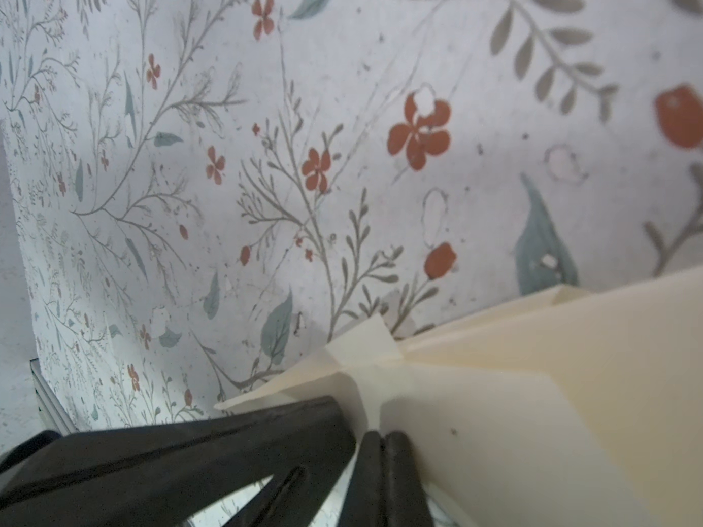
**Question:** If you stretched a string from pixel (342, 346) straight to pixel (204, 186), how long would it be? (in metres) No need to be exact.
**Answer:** Roughly 0.09 m in a straight line.

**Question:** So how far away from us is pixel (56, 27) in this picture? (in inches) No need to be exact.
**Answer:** The camera is 10 in from pixel (56, 27).

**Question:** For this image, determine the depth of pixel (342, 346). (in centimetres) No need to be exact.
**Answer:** Roughly 11 cm from the viewpoint.

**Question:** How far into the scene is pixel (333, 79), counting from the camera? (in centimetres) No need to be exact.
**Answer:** 9 cm or so.

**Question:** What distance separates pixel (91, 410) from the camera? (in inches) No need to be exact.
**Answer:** It's about 14 in away.

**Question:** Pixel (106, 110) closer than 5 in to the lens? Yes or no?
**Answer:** no

